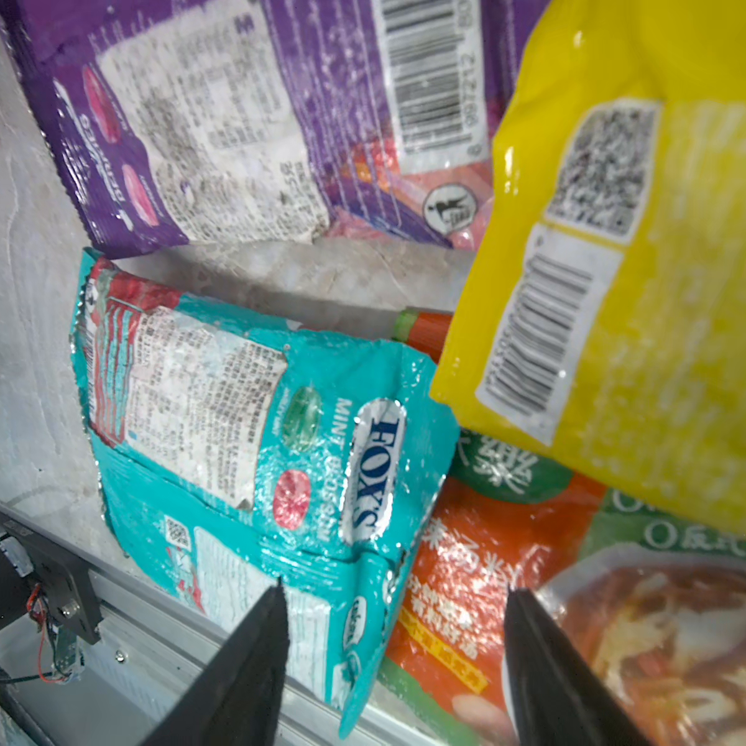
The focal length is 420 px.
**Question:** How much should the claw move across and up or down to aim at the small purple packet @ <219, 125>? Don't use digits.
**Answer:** four centimetres to the left, then nine centimetres up

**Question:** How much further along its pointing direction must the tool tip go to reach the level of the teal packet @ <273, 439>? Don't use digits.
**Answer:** four centimetres

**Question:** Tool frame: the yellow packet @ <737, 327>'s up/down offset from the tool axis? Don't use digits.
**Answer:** seven centimetres up

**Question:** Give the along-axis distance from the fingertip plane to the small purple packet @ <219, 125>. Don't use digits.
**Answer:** five centimetres

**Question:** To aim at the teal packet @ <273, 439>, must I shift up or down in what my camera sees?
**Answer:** up

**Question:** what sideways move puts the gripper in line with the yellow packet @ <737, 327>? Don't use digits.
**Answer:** four centimetres to the right

